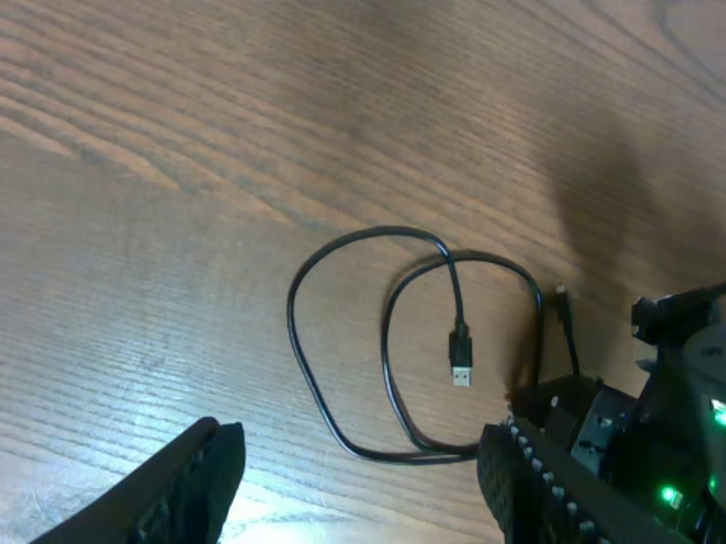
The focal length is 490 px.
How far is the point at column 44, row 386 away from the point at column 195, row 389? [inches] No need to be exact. 3 in
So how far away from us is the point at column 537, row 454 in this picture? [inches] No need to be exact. 3 in
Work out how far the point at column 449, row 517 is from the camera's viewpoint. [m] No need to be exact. 0.35 m
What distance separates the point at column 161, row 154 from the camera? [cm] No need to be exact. 30 cm
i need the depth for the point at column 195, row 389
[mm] 311 mm
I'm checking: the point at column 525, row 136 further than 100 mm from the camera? yes
